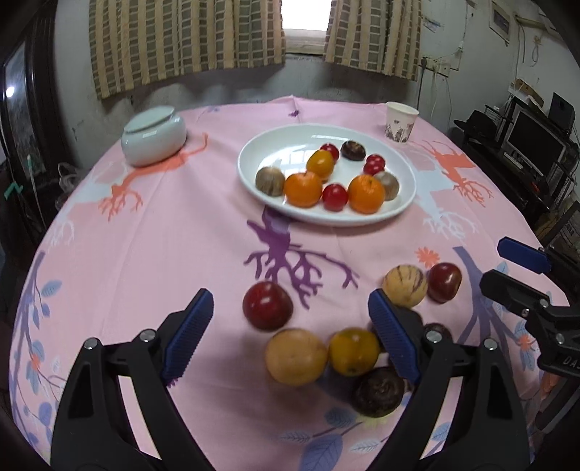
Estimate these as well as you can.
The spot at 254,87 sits 86 cm from the camera.
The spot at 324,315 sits 18 cm from the camera.
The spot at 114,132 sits 83 cm from the camera.
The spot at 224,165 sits 33 cm from the camera.
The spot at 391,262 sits 22 cm from the camera.
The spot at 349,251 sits 23 cm from the camera.
